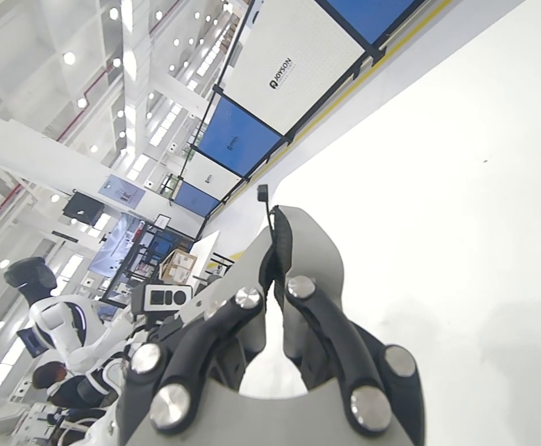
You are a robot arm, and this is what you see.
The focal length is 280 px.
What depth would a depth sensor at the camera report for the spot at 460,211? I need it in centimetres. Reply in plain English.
Along the camera's viewing axis, the spot at 460,211 is 24.2 cm out.
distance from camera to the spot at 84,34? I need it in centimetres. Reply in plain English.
The spot at 84,34 has a depth from the camera of 492.1 cm.
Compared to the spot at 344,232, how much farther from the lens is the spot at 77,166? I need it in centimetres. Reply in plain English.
The distance from the camera to the spot at 77,166 exceeds that to the spot at 344,232 by 427.8 cm.
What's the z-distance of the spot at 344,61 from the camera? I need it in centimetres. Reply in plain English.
From the lens, the spot at 344,61 is about 229.1 cm away.
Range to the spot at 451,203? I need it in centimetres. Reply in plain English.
The spot at 451,203 is at a depth of 25.5 cm.
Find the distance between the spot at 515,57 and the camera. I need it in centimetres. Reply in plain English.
The camera is separated from the spot at 515,57 by 26.6 cm.
